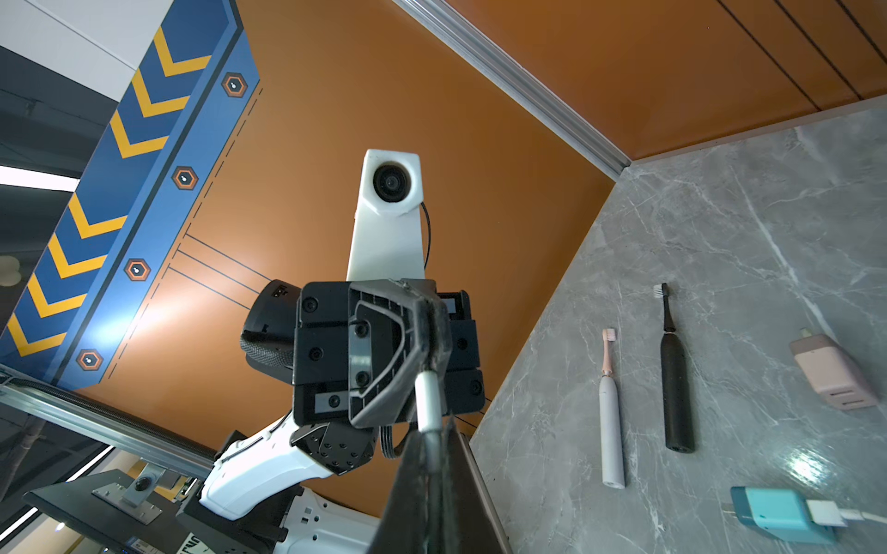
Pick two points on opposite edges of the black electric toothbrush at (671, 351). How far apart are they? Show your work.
Physical size ~ 21.9 cm
Edge pixels: (665, 283), (680, 452)
Size in the image = sqrt((680 - 665)**2 + (452 - 283)**2) = 170 px
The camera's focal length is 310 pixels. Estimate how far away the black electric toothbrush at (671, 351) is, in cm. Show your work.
Depth = focal length * physical size / size in the image = 310 * 21.9 / 170 = 39.9 cm
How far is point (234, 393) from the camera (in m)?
0.682
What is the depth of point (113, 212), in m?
0.600
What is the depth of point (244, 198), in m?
0.635
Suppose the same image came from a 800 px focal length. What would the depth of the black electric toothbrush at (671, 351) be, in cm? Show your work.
Depth = focal length * physical size / size in the image = 800 * 21.9 / 170 = 103.1 cm
